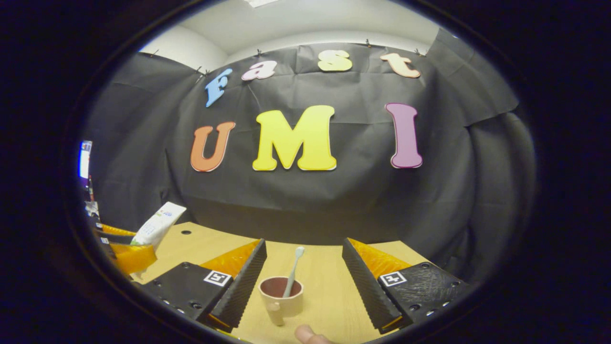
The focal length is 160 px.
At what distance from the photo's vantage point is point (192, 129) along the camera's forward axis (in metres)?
0.75

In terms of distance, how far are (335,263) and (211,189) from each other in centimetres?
66.8

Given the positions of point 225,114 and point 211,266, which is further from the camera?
point 225,114

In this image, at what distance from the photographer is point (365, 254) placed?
108mm

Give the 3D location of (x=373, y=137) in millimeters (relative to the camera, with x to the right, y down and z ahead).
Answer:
(255, -166, 534)

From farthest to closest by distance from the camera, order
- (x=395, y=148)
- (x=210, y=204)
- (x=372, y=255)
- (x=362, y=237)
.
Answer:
(x=210, y=204), (x=362, y=237), (x=395, y=148), (x=372, y=255)

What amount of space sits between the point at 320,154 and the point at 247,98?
0.56 meters

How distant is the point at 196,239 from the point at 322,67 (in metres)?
1.15

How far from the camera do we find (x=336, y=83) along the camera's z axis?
24.21 inches

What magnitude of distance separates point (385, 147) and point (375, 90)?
34.0cm

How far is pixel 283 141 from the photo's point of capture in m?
0.63

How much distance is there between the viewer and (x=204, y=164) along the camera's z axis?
27.32 inches

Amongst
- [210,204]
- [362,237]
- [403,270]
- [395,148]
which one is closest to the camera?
[403,270]

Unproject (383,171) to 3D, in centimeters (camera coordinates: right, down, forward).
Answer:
(28.6, -1.8, 52.4)

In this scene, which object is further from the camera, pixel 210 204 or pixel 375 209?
pixel 210 204

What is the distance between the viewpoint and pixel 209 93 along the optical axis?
0.76 m

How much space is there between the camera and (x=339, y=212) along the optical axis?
57.4cm

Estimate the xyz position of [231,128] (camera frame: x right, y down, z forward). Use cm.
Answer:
(-39.1, -28.0, 68.7)

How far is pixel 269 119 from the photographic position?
2.142 feet

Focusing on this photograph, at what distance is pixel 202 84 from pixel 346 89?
106.8cm

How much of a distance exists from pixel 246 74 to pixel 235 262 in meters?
1.10

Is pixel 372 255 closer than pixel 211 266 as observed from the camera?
No

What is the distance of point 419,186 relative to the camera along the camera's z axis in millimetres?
497
